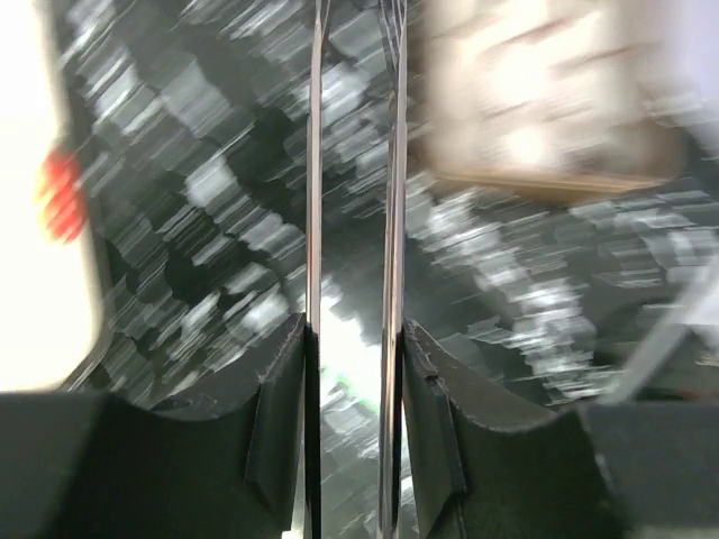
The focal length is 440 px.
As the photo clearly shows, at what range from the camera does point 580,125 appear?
1.256 feet

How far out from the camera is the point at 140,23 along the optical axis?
0.347 metres

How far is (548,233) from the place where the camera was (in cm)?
39.5

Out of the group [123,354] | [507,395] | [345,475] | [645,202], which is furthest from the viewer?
[645,202]

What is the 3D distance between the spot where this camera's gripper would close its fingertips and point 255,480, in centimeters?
8.0

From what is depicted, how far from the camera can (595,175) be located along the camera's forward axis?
1.247 ft

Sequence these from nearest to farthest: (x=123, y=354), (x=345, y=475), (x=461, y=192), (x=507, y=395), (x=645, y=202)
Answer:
(x=507, y=395) → (x=123, y=354) → (x=345, y=475) → (x=461, y=192) → (x=645, y=202)

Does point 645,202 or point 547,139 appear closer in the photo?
point 547,139

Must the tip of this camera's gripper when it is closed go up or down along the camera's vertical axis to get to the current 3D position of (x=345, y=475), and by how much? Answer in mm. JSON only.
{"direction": "down", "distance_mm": 139}

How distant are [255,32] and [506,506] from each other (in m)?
0.400

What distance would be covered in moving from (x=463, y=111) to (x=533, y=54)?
8.8 centimetres

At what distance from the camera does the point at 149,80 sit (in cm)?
34.4

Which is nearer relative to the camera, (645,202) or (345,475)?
(345,475)

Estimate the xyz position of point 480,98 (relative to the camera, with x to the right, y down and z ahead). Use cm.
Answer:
(10.0, -14.8, 36.7)

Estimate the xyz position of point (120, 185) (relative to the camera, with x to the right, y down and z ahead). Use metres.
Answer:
(-0.184, -0.067, 0.332)

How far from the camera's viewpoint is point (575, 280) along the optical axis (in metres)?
0.395

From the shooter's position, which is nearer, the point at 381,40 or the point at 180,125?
the point at 180,125

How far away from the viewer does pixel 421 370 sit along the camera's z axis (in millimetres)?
100

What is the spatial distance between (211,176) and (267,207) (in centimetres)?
5.0

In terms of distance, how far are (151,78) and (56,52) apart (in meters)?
0.070

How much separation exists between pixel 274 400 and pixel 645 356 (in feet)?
1.381

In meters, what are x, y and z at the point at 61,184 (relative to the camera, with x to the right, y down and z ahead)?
(-0.220, -0.065, 0.318)

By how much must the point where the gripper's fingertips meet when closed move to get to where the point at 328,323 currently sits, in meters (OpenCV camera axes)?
(-0.024, 0.021, 0.202)

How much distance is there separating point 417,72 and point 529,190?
0.134m

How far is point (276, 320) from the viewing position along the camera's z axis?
0.344 meters

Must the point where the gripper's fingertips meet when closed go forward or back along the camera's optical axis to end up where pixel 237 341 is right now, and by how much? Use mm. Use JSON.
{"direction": "forward", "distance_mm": 187}

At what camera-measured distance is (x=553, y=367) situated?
1.257ft
